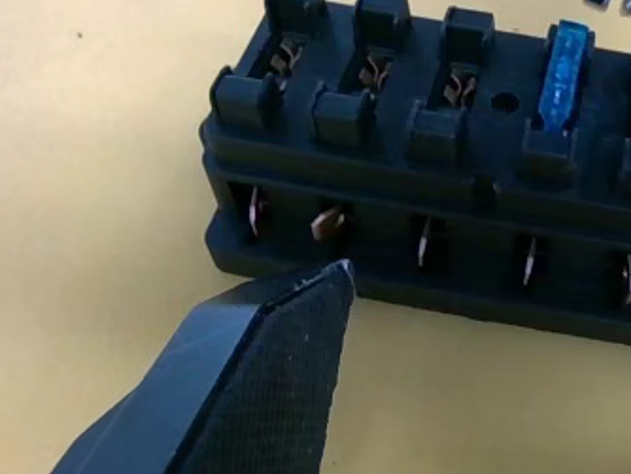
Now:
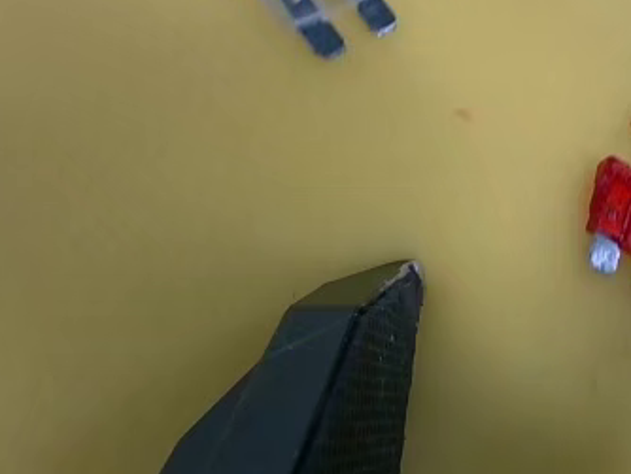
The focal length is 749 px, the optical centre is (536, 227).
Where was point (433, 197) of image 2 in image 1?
out of view
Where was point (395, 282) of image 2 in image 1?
on the gripper
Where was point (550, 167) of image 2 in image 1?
out of view
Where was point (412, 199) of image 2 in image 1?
out of view
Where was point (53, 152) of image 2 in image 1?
out of view
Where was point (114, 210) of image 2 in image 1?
out of view
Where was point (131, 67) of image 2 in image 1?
out of view
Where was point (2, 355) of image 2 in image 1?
out of view
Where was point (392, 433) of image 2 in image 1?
on the gripper
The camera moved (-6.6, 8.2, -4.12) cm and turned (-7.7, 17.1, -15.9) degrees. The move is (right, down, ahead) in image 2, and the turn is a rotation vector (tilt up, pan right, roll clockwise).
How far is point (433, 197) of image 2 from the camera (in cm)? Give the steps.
Match in image 1: out of view, so can't triangulate
Depth by eye ≈ 10.7 cm
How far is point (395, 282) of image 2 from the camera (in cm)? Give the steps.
Match in image 1: it moves with the camera, so can't triangulate
Depth by eye ≈ 7.9 cm
